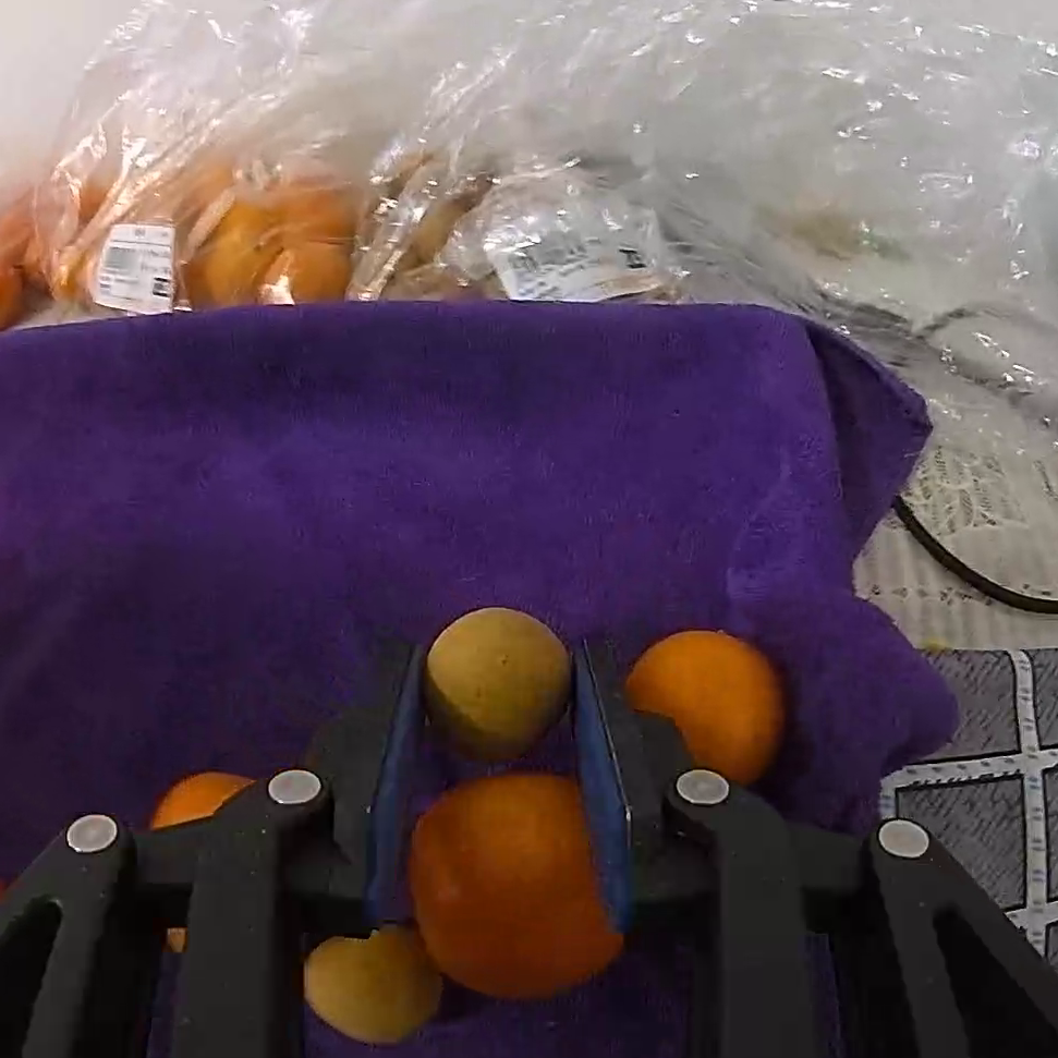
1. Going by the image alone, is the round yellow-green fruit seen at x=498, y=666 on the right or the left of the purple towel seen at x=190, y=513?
Right.
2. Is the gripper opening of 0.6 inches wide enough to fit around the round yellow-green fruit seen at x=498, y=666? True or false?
False.
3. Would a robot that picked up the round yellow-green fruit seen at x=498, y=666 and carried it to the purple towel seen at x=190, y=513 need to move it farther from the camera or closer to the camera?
Farther.
